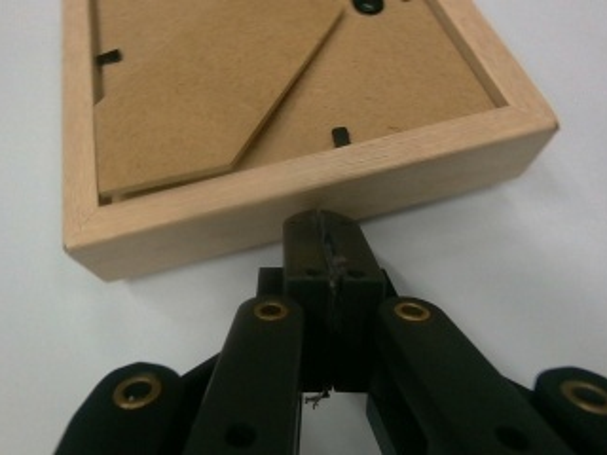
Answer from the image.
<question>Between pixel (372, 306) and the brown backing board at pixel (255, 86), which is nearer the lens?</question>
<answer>Pixel (372, 306).</answer>
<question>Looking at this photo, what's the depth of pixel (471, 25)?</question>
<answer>147 mm.</answer>
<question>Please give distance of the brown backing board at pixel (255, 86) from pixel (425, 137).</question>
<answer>54 mm.</answer>
